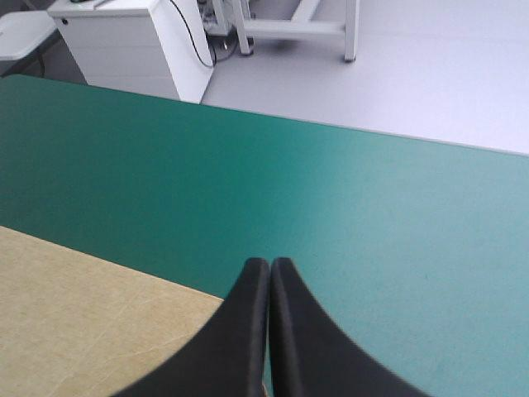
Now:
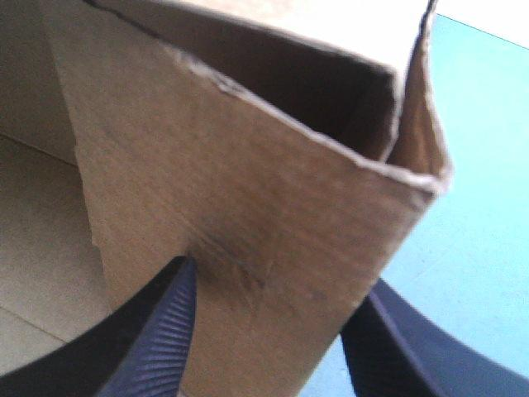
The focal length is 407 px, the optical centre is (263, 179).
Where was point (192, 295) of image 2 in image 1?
on the gripper
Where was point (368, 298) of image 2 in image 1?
on the gripper
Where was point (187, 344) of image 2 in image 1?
on the gripper
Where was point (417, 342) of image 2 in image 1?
on the gripper
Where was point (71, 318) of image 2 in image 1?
out of view
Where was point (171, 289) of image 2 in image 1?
on the gripper
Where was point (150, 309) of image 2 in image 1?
on the gripper
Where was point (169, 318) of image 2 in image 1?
on the gripper
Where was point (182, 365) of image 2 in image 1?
on the gripper
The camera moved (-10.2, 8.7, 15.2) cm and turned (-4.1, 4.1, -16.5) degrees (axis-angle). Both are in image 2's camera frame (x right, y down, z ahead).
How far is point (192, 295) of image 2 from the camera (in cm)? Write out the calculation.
Match in image 1: it moves with the camera, so can't triangulate
Estimated depth ≈ 11.3 cm
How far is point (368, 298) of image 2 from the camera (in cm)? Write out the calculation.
Match in image 1: it moves with the camera, so can't triangulate
Estimated depth ≈ 9.5 cm
